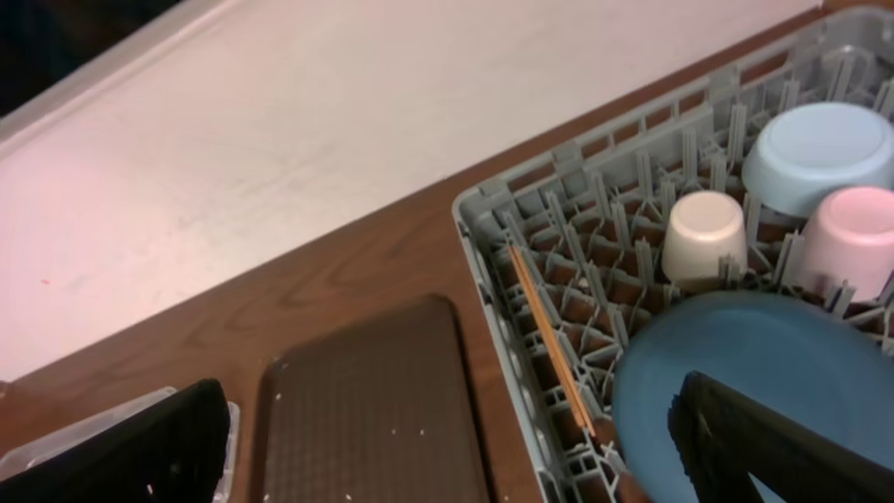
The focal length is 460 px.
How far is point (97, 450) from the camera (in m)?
0.06
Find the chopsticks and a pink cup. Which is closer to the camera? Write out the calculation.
Chopsticks: pixel (551, 343), depth ~ 48.3 cm
Pink cup: pixel (859, 229), depth ~ 34.4 cm
Comparison: 34.4 < 48.3
Closer: pink cup
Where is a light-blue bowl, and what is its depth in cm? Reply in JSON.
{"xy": [824, 147], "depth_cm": 40.2}
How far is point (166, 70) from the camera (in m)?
0.54
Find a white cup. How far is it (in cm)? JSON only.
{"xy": [704, 234], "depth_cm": 39.2}
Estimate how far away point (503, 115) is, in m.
0.67
